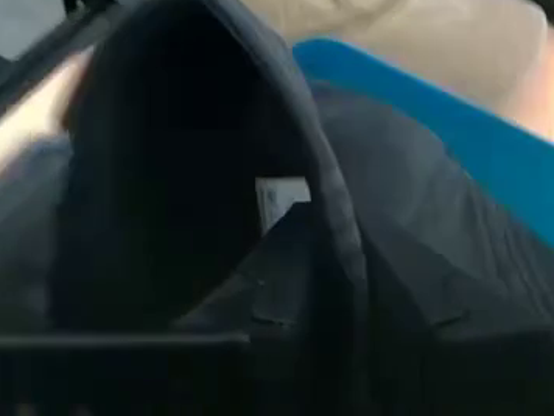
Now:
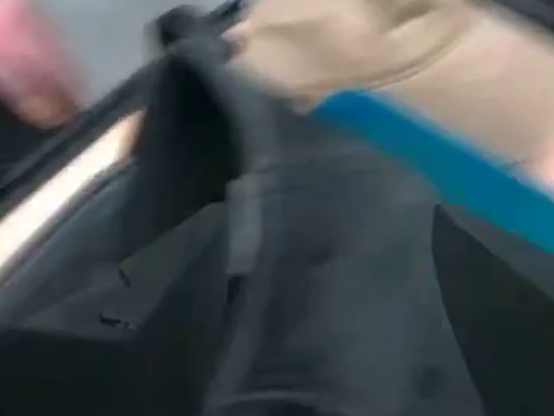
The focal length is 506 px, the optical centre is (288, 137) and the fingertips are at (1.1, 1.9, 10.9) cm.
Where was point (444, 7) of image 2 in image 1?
out of view
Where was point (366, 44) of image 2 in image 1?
out of view
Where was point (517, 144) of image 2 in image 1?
[490, 93]
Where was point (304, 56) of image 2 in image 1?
[259, 4]
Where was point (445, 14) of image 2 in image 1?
out of view
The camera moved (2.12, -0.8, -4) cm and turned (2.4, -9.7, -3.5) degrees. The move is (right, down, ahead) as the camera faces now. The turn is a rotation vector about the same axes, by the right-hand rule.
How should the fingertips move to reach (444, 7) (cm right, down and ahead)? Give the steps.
Same point in image 1: out of view, so can't triangulate
Estimated depth ~ 30.7 cm
Right of the camera = (x - centre x) * depth / focal length = (444 - 288) * 30.7 / 506 = 9.5 cm
Down from the camera = (y - centre y) * depth / focal length = (7 - 137) * 30.7 / 506 = -7.9 cm
Offset = (right, down, depth) - fingertips = (9.5, -7.9, 30.7) - (1.1, 1.9, 10.9) = (8.4, -9.8, 19.8) cm
Would closing now pinch that exact spot? no
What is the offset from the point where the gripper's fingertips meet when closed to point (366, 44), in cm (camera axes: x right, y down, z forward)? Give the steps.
Same point in image 1: out of view, so can't triangulate
Estimated depth ~ 30.0 cm
Right of the camera = (x - centre x) * depth / focal length = (366 - 288) * 30.0 / 506 = 4.6 cm
Down from the camera = (y - centre y) * depth / focal length = (44 - 137) * 30.0 / 506 = -5.5 cm
Offset = (right, down, depth) - fingertips = (4.6, -5.5, 30.0) - (1.1, 1.9, 10.9) = (3.5, -7.4, 19.1) cm
Would closing now pinch that exact spot? no
